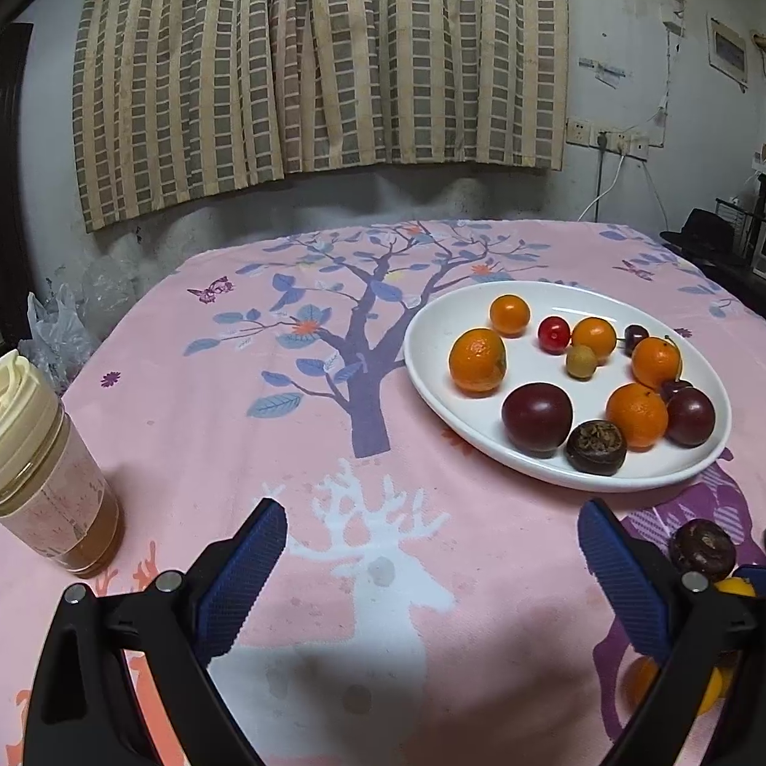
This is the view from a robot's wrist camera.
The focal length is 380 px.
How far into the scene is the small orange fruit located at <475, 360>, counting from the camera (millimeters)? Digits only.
241
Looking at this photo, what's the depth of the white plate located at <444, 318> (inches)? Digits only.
12.5
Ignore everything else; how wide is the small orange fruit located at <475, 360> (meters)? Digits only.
0.038
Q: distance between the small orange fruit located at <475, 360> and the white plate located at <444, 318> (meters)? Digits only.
0.090
